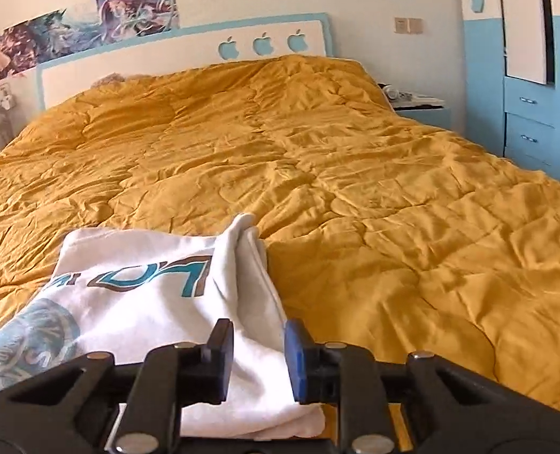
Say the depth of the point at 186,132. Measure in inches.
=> 52.1 inches
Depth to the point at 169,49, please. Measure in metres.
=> 1.825 metres
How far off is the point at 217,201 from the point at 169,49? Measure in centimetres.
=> 158.0 centimetres
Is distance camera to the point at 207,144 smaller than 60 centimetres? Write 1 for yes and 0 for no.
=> 0
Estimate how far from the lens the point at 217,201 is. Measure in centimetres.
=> 58.7 centimetres
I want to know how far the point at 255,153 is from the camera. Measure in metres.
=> 0.821 metres
